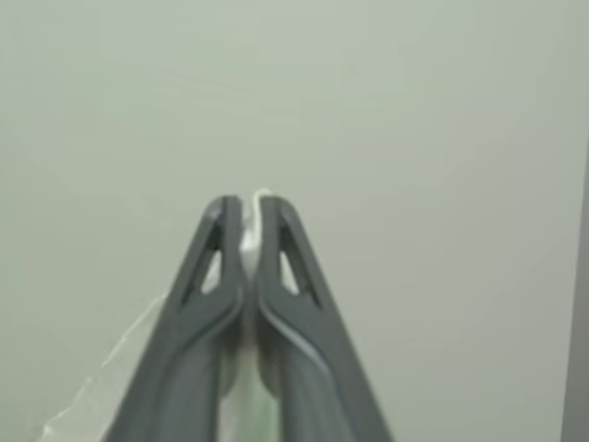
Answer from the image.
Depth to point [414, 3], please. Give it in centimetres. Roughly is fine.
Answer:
59 cm
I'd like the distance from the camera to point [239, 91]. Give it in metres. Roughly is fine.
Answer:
0.68 m
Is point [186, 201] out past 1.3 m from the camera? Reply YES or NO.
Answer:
NO
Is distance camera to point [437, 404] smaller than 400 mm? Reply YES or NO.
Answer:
NO
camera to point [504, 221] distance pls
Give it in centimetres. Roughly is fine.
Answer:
59 cm
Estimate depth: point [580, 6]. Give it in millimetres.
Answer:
537 mm
